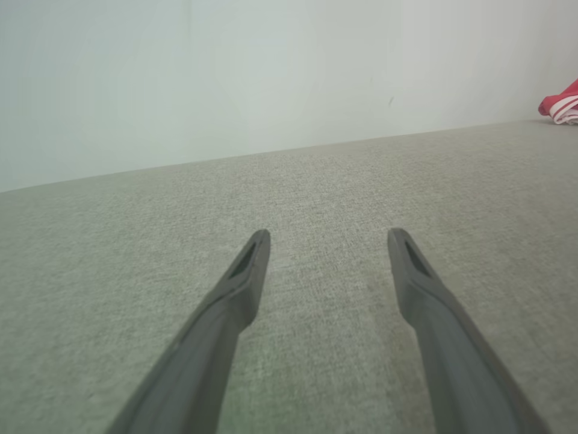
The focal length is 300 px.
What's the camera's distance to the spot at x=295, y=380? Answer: 0.094 meters.
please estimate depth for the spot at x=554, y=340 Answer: 0.089 meters.
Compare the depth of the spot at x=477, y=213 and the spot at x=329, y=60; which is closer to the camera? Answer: The spot at x=477, y=213.
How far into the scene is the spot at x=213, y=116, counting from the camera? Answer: 0.449 meters.
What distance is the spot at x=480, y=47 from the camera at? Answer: 0.432 meters.
